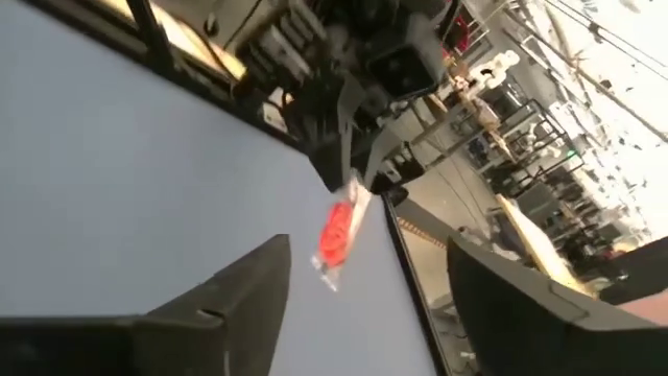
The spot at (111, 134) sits 0.37 m from the camera.
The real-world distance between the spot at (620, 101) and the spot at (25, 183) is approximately 5.68 m.
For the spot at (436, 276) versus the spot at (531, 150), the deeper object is the spot at (531, 150).
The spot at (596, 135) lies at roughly 4.41 m from the camera.
